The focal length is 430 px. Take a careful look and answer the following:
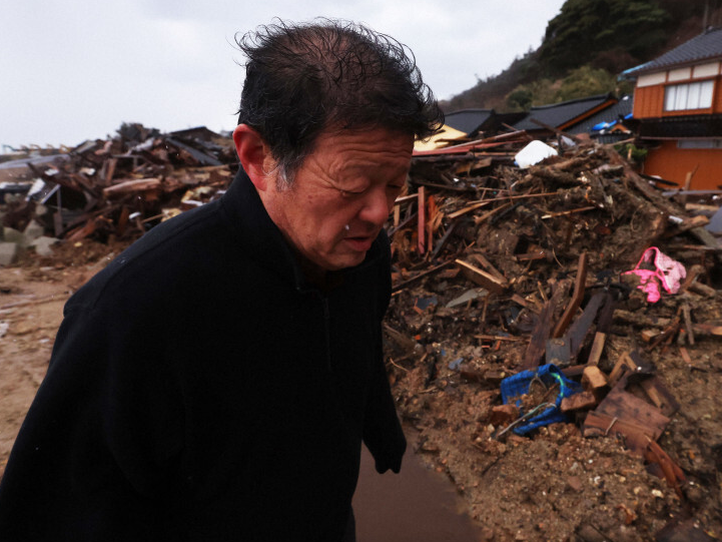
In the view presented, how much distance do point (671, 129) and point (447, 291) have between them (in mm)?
20872

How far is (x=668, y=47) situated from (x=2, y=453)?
4570cm

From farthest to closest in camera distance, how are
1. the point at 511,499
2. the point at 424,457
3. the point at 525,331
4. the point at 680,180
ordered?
the point at 680,180 > the point at 525,331 > the point at 424,457 > the point at 511,499

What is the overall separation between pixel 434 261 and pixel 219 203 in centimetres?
520

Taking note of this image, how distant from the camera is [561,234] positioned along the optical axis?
18.4 ft

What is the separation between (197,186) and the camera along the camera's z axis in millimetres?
11650

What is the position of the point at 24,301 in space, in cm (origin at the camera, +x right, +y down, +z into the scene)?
(-580, 51, 750)

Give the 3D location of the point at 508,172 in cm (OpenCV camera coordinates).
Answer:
(244, -163, 701)

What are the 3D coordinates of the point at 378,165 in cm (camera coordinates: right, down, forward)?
(4, -27, 110)

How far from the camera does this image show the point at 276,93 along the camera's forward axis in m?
1.04

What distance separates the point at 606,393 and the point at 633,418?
1.09 feet

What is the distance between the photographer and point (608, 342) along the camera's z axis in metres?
4.27

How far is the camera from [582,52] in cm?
3827

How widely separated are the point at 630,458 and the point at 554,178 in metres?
4.05

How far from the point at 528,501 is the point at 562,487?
27 centimetres

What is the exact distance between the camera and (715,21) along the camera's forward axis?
31.4m

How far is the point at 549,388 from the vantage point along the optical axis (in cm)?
405

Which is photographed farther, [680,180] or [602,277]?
[680,180]

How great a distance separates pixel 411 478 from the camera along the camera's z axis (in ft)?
12.2

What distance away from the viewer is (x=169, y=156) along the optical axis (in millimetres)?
14775

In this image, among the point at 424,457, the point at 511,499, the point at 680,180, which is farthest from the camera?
the point at 680,180

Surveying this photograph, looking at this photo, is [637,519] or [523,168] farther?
[523,168]

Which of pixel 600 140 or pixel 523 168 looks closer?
pixel 523 168
